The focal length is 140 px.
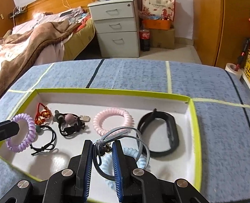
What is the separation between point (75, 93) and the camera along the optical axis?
22.8 centimetres

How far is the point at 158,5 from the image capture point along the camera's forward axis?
1.17 m

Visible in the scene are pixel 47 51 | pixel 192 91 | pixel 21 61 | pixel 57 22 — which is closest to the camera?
pixel 192 91

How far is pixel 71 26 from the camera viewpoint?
1.07 meters

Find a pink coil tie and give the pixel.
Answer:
(114, 120)

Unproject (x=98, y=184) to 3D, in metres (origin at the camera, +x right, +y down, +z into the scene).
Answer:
(-0.027, 0.095, 0.143)

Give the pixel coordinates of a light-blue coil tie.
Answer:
(134, 155)

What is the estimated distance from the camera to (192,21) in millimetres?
1316

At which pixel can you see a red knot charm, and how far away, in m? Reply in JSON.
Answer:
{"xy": [42, 112], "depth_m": 0.214}

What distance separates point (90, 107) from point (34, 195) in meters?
0.19

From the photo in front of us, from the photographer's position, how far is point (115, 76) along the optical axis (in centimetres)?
28.5

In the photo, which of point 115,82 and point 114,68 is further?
point 114,68

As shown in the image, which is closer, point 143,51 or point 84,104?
point 84,104

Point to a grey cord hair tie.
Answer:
[125,134]

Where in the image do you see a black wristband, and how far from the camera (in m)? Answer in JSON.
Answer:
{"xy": [160, 136], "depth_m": 0.184}

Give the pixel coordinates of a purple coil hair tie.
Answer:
(21,133)

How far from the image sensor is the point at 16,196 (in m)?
0.04

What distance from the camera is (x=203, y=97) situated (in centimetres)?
22.9

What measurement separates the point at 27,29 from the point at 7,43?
0.976 feet

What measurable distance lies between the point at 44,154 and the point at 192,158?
0.20m

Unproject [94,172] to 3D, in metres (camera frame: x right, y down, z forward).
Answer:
(-0.034, 0.085, 0.155)

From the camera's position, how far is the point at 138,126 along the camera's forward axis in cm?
18.0
